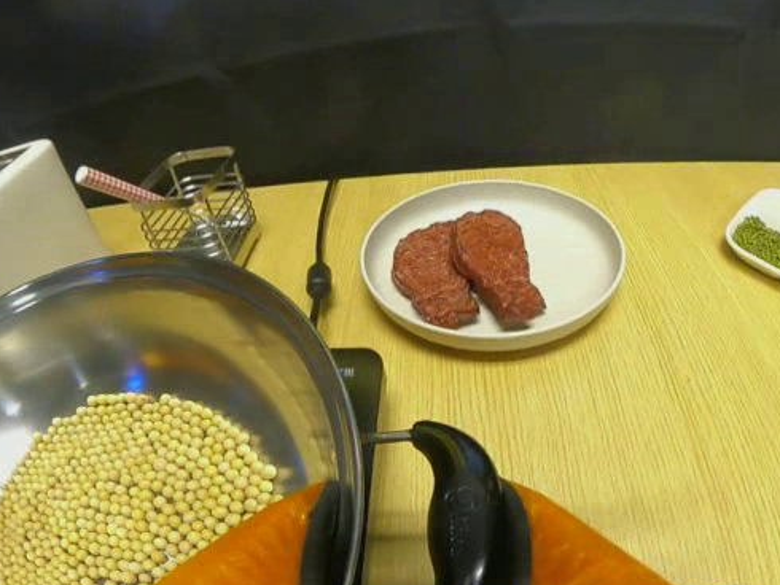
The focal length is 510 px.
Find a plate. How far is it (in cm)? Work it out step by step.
Pixel: (567, 231)
Endpoints: (362, 265), (623, 265)
Size in the image = 623 - 362 = 261 px
True size ≈ 20.2 cm
Distance = focal length * true size / size in the image = 510 * 20.2 / 261 = 39.5 cm
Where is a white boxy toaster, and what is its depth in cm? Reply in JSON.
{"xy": [0, 231], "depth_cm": 27.7}
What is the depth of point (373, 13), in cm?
46.0
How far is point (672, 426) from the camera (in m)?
0.268
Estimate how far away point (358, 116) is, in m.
0.536
